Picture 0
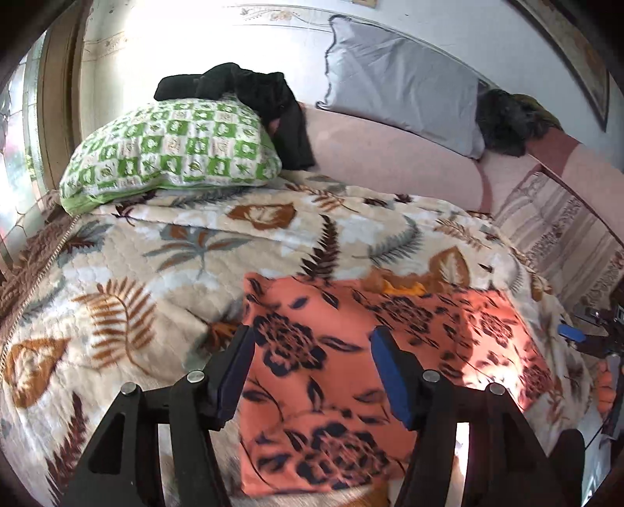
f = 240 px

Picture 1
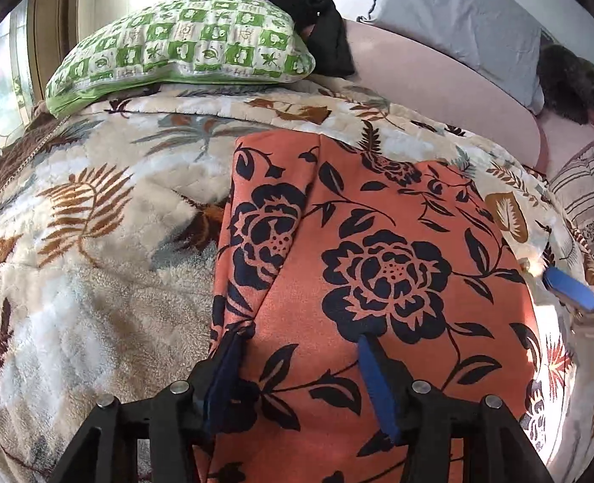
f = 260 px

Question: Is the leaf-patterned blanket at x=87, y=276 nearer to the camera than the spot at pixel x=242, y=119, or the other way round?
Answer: The leaf-patterned blanket at x=87, y=276

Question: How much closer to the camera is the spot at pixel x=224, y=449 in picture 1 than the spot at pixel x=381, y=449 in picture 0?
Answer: 8.7 centimetres

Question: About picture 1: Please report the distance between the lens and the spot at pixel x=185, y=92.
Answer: 36.2 centimetres

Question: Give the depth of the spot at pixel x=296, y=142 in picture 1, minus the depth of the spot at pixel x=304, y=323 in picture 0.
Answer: -7.6 centimetres

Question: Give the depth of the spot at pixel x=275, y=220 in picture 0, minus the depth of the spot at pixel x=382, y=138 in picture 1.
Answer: 6.0 centimetres

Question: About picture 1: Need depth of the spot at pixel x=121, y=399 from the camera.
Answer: 9.5 centimetres

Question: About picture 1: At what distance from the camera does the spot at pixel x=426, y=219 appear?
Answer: 16.5 centimetres

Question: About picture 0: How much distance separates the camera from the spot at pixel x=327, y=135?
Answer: 54.2 centimetres

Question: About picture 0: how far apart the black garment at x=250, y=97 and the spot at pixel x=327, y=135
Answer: 22.3 centimetres

